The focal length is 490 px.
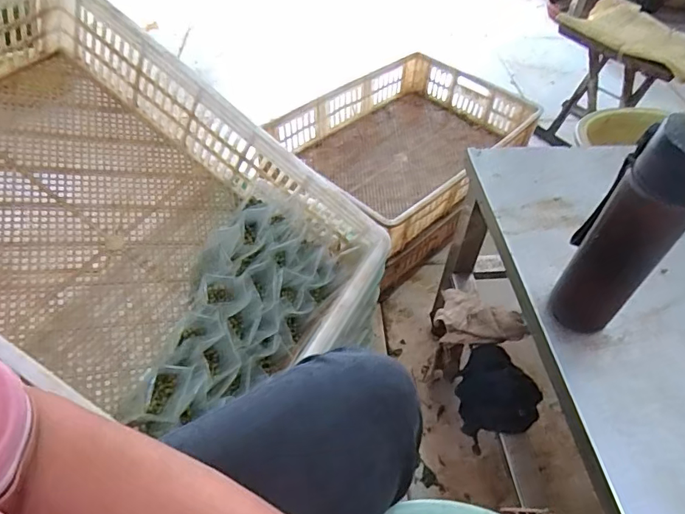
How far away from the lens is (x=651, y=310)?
532 mm

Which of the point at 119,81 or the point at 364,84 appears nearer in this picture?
the point at 119,81

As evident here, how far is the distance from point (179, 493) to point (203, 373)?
279mm

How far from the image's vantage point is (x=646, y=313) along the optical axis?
1.737 feet

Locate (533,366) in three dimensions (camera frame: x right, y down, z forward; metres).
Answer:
(0.388, 0.222, 0.991)

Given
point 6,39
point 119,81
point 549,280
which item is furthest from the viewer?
point 119,81

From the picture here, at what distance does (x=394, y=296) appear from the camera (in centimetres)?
106.0

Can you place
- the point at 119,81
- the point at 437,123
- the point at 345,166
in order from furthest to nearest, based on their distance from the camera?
1. the point at 437,123
2. the point at 345,166
3. the point at 119,81

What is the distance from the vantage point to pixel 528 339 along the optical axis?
1.018 m

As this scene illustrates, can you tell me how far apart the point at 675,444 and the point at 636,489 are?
60 millimetres

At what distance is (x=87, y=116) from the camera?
2.573 ft

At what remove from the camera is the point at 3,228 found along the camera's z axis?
67.5 centimetres

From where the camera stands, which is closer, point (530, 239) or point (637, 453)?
point (637, 453)

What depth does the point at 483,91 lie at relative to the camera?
4.202 ft

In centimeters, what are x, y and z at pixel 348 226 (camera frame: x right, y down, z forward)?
(1.0, -5.0, 79.3)

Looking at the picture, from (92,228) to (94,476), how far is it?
0.497 m

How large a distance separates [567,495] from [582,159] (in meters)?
0.548

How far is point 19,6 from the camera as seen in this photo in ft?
2.241

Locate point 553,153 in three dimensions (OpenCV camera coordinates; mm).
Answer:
(313, -153, 705)

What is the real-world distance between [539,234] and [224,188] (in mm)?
535

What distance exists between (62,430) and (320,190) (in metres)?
0.505

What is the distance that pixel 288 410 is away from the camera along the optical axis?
1.337 ft

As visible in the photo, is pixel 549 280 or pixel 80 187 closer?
pixel 549 280
